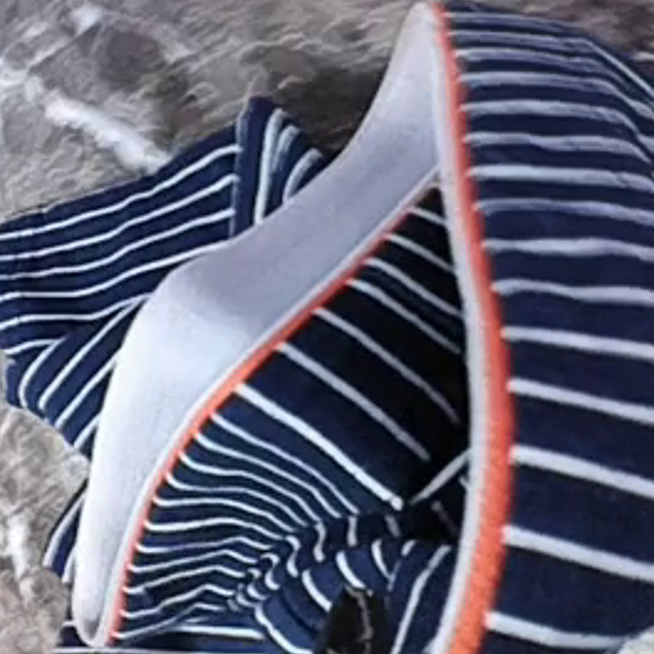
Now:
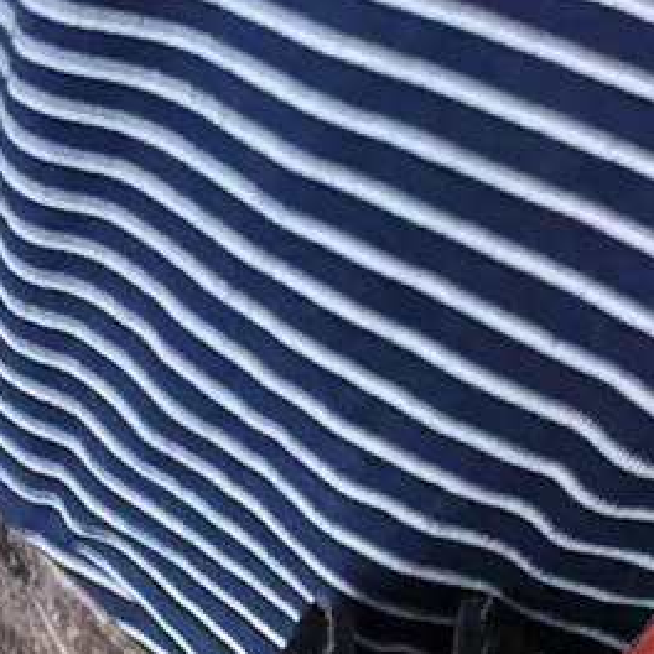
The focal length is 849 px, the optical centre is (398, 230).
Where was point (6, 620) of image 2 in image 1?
out of view
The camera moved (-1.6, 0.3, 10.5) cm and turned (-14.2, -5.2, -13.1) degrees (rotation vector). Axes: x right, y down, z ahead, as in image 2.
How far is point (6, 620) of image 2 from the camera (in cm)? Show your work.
Same point in image 1: out of view, so can't triangulate
Estimated depth ~ 14.7 cm
